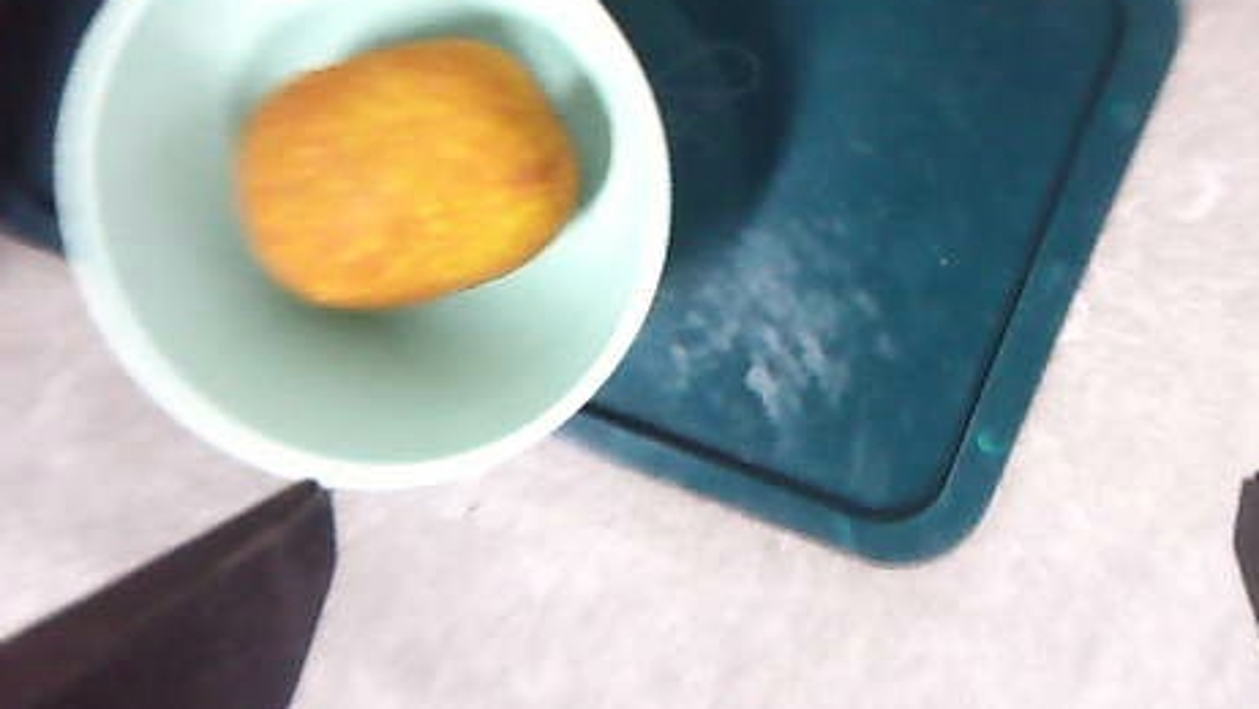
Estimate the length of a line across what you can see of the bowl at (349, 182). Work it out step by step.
Physical size ≈ 12.1 cm
Endpoints: (58, 182), (669, 182)
Size in pixels = 669 - 58 = 611 px
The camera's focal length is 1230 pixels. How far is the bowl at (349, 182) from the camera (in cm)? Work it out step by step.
Distance = focal length · physical size / size in pixels = 1230 · 12.1 / 611 = 24.4 cm
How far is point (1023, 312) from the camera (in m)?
0.293
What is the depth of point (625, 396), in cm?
30.2
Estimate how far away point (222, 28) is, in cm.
26.2
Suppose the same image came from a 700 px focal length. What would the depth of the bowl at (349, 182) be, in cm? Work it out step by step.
Distance = focal length · physical size / size in pixels = 700 · 12.1 / 611 = 13.9 cm
